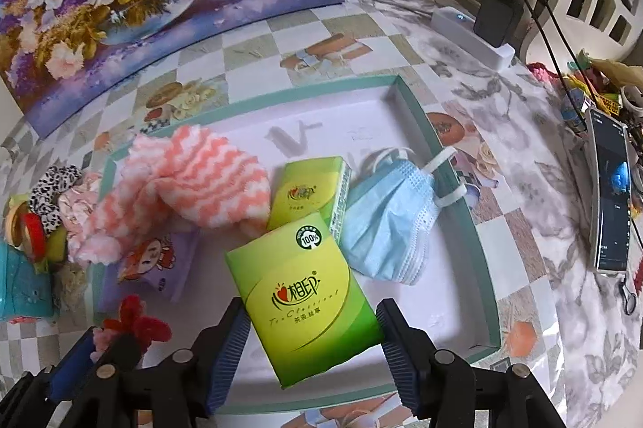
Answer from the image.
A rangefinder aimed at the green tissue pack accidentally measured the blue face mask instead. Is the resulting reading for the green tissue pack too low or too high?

too high

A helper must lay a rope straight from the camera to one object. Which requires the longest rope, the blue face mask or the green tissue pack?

the blue face mask

